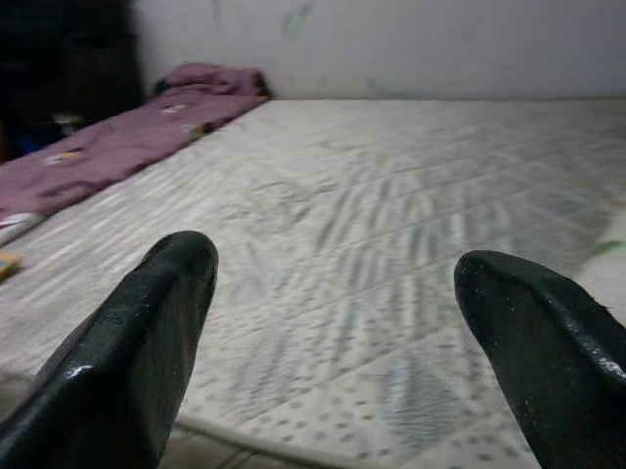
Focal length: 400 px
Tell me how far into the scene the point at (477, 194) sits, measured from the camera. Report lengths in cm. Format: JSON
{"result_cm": 72.2}
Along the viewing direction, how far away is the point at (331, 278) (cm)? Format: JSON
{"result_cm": 52.5}
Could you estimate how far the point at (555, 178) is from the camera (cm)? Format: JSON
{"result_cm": 77.5}
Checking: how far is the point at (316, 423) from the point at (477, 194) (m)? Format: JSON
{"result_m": 0.533}
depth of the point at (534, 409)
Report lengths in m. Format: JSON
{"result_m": 0.074}
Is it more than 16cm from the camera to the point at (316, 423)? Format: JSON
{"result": true}
